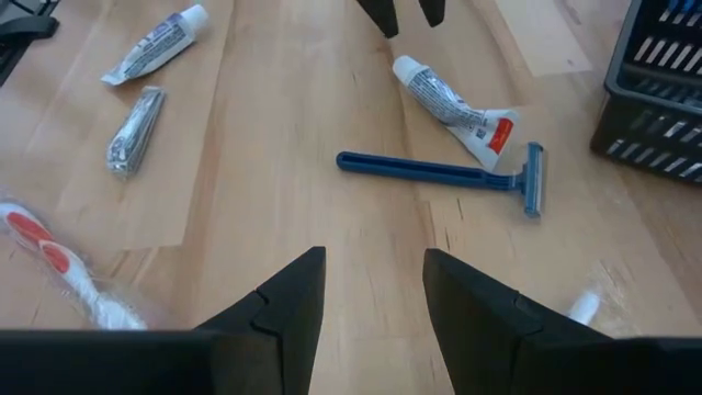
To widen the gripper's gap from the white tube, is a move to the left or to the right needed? right
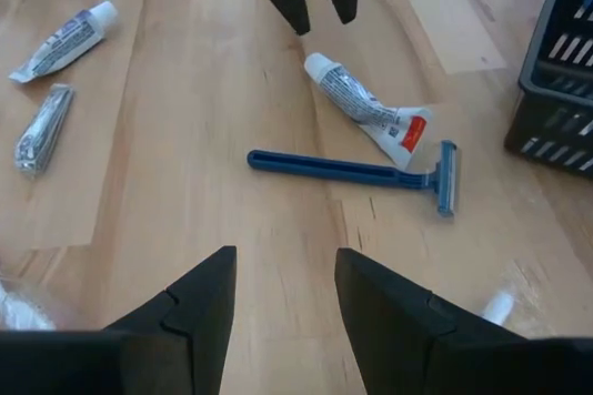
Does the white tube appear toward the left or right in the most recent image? left
